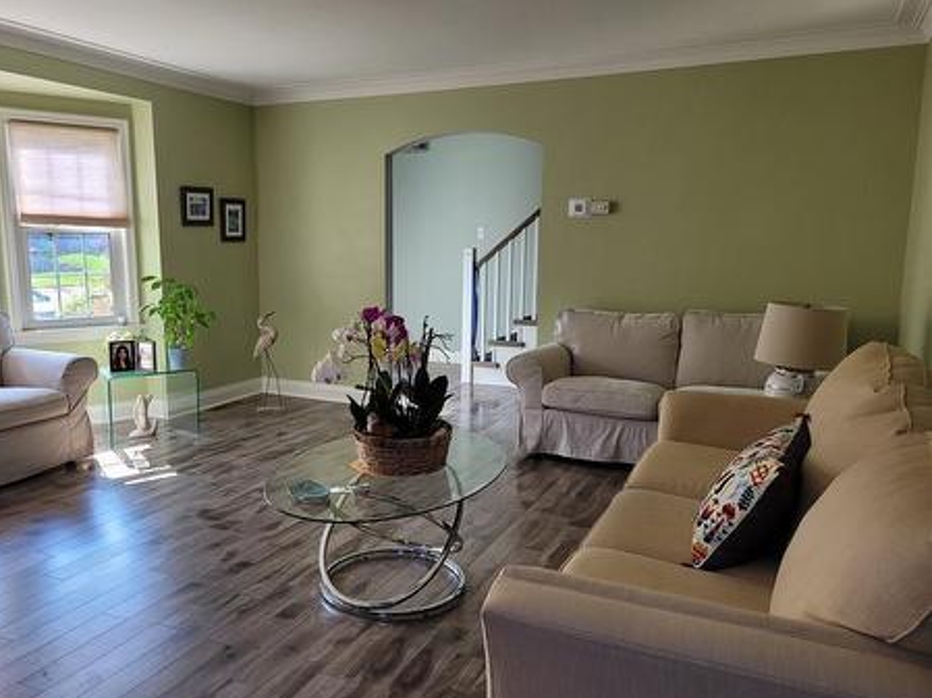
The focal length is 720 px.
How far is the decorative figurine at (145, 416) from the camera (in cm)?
495.7
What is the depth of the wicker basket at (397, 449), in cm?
259.4
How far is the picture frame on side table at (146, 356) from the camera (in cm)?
487.9
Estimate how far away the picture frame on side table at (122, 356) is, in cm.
483.6
